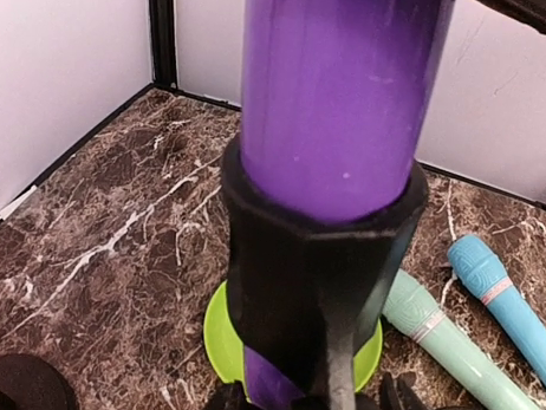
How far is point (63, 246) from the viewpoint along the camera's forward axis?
15.47 inches

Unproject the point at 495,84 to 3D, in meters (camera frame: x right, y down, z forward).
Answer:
(0.293, -0.158, 0.462)

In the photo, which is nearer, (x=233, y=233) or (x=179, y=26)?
(x=233, y=233)

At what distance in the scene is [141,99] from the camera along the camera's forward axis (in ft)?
1.933

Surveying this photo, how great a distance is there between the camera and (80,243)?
1.302 feet

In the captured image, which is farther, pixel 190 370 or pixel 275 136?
pixel 190 370

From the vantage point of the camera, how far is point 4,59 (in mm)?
365

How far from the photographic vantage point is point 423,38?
0.168 ft

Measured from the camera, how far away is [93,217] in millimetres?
423

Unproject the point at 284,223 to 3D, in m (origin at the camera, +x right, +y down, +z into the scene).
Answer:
(0.002, 0.003, 0.067)

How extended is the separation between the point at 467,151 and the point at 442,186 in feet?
0.341

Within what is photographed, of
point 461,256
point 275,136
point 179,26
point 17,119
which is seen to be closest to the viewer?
point 275,136

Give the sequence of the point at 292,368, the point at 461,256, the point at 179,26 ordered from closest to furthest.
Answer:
1. the point at 292,368
2. the point at 461,256
3. the point at 179,26

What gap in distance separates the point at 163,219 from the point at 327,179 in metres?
0.387

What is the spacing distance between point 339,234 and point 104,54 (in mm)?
569

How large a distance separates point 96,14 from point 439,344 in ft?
1.835

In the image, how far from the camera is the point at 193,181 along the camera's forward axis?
472mm

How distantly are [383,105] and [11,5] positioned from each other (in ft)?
1.525

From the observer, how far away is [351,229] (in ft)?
0.215

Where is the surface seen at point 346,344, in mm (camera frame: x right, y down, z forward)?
(13, 26, 71)

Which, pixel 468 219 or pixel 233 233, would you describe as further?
pixel 468 219

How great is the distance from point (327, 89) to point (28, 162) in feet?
1.696

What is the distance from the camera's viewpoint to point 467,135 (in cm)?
52.9
